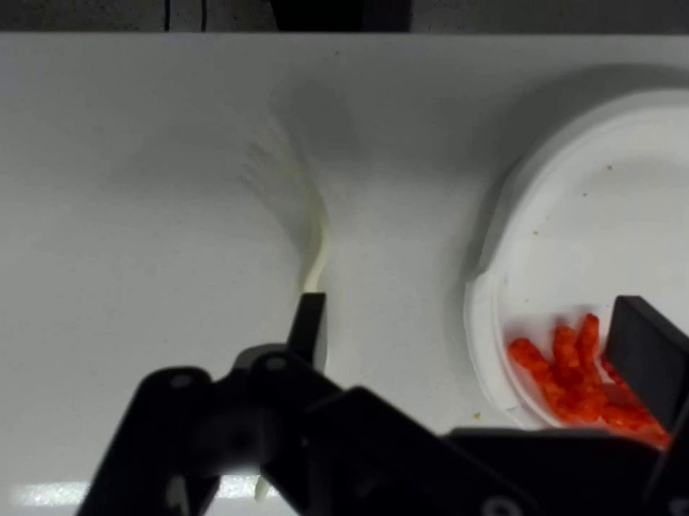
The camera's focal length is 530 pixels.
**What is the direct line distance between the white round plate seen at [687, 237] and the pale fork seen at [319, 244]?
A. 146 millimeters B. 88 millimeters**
A

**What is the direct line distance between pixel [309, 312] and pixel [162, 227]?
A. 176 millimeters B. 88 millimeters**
B

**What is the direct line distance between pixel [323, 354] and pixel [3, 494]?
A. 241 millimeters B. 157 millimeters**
B

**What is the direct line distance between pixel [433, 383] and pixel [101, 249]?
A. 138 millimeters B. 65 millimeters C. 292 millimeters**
A

